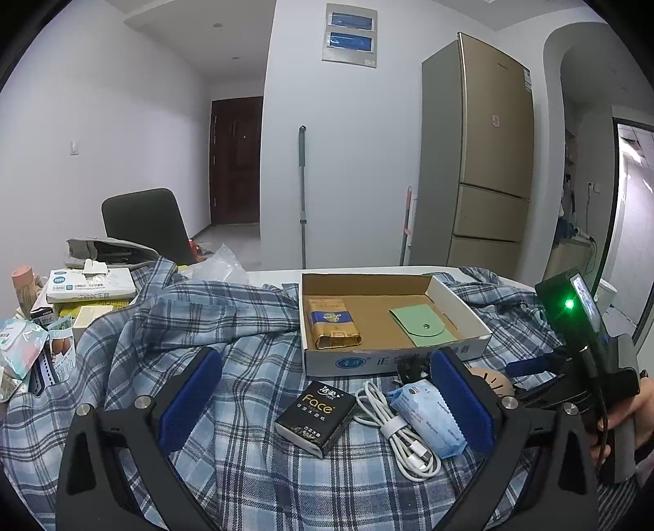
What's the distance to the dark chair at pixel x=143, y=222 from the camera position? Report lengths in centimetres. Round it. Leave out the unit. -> 73
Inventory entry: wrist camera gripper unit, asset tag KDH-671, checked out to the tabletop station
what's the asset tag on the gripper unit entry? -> The asset tag is KDH-671.
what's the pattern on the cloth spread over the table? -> It has a plaid pattern of crossing lines.
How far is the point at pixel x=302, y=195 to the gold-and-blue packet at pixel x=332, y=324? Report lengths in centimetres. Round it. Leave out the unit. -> 119
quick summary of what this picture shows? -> A gripper's view of a cloth-covered table with an open cardboard box, a small black box, a coiled white cable and other clutter, with a fridge, a chair and a door in the room behind.
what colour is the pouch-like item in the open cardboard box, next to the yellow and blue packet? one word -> Green
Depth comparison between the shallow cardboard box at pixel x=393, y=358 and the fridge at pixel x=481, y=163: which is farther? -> fridge
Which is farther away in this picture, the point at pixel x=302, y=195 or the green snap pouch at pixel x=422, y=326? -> point at pixel x=302, y=195
